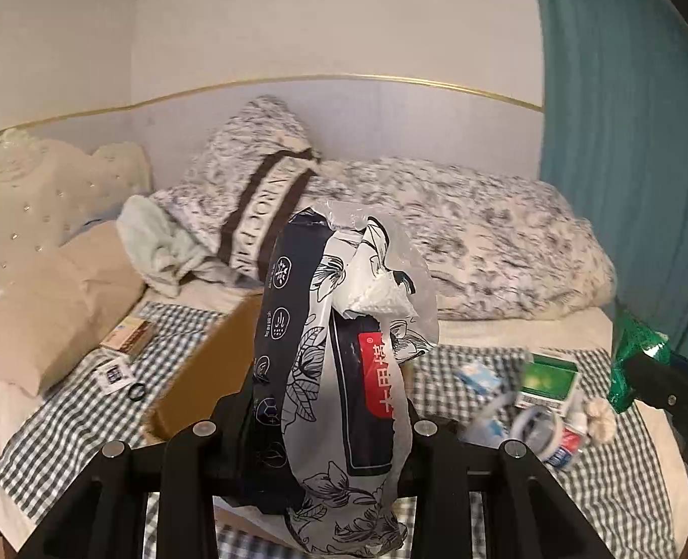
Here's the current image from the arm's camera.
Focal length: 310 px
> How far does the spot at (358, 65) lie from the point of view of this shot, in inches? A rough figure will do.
43
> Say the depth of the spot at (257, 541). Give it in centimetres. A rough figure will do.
24
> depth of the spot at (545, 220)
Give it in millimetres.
720
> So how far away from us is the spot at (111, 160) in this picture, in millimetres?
1163
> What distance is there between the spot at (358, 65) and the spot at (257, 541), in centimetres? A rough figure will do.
146
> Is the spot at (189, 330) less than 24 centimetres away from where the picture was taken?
No.
